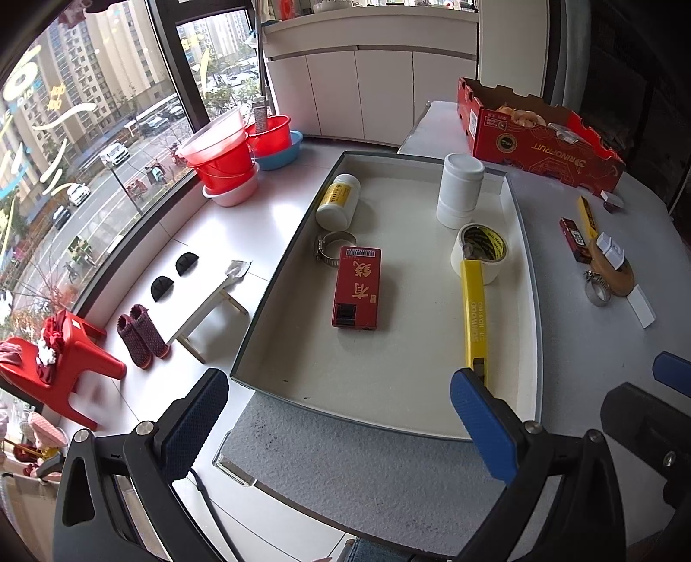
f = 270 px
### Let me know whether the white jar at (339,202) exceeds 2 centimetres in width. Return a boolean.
True

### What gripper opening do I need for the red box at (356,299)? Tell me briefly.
Something like 3.3 centimetres.

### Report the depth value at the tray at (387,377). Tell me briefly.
The tray at (387,377) sits about 18.1 centimetres away.

